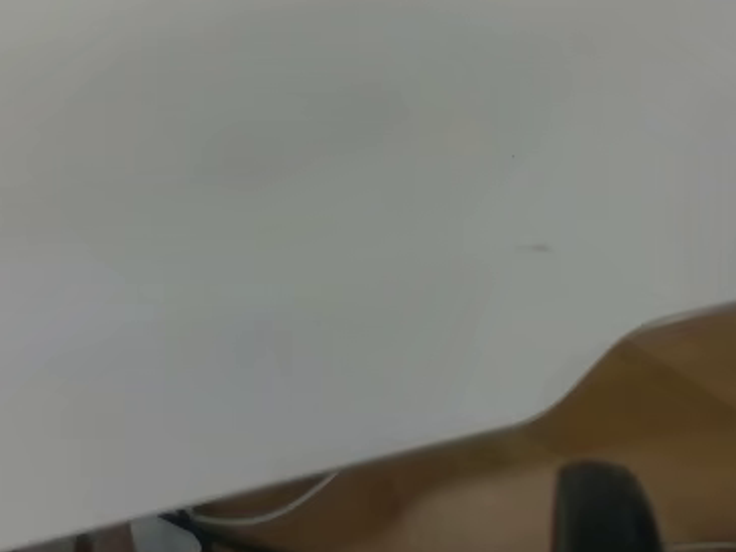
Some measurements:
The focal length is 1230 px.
How far does the surface at x=238, y=180 sit from the surface at x=422, y=347 in inches? Number only. 3.7
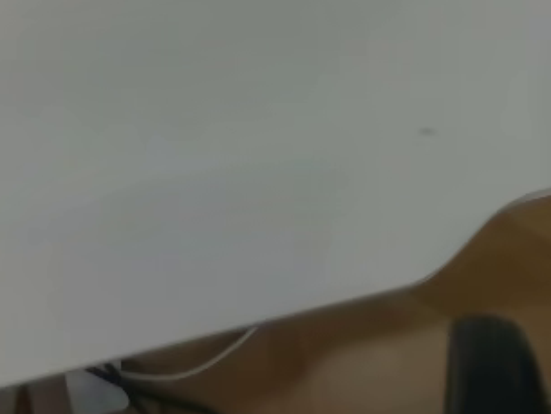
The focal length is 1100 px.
How far does the surface at x=177, y=192 sit from the surface at x=37, y=6 in inches? Number only. 4.0
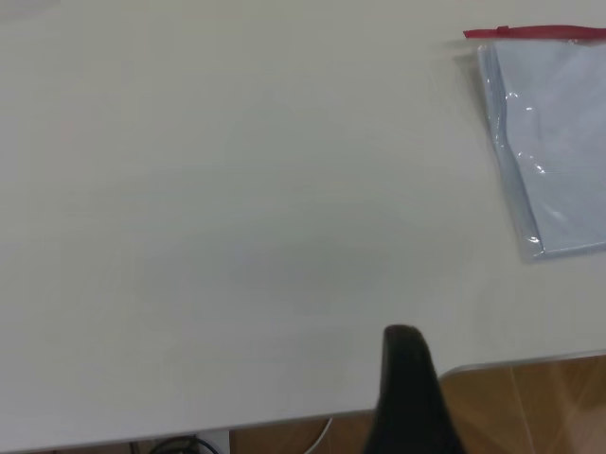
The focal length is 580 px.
How far does the surface at x=145, y=269 sit from the wooden floor at x=530, y=407 in inches? Number only. 38.7
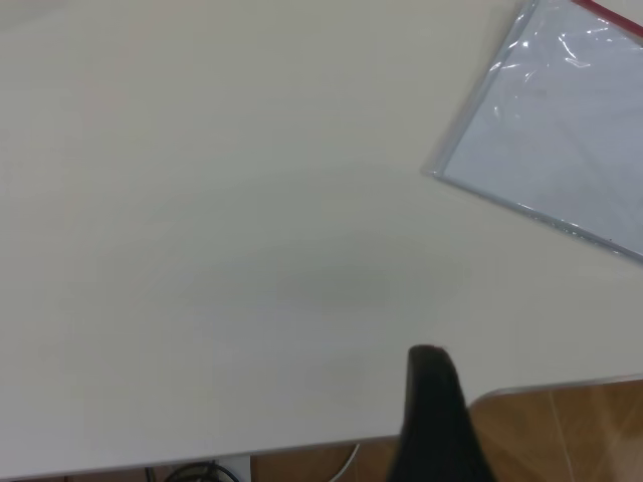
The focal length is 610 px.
How far does the surface at x=226, y=204 sit from the bag at x=563, y=132 in inches? Number only. 12.0
